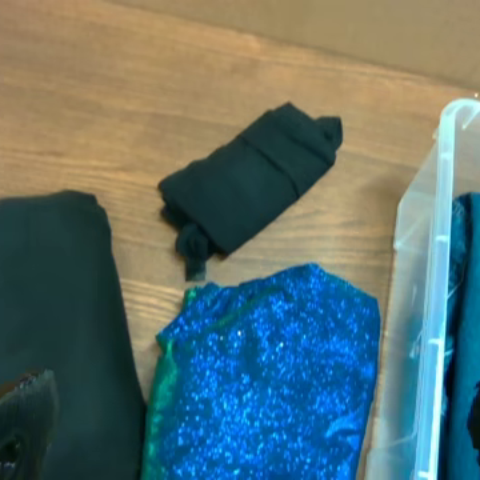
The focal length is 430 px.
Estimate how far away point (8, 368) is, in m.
0.311
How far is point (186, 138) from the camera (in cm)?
49.2
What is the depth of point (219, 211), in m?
0.410
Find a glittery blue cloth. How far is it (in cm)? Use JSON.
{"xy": [267, 367], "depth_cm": 32.3}
